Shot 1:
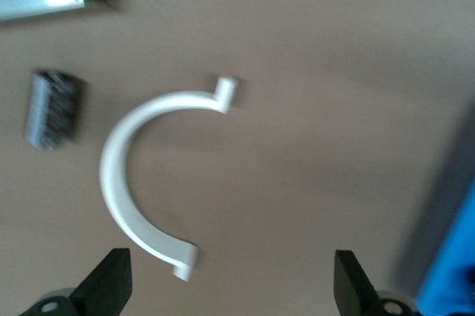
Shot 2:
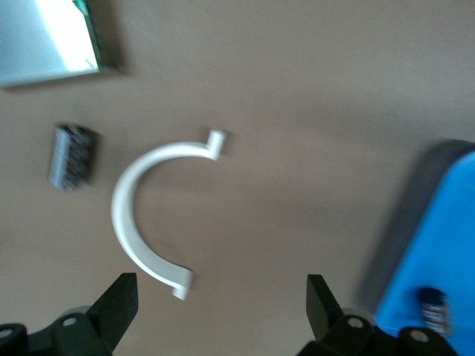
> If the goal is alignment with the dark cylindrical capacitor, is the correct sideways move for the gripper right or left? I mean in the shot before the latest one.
Left.
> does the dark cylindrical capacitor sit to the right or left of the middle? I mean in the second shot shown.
Left.
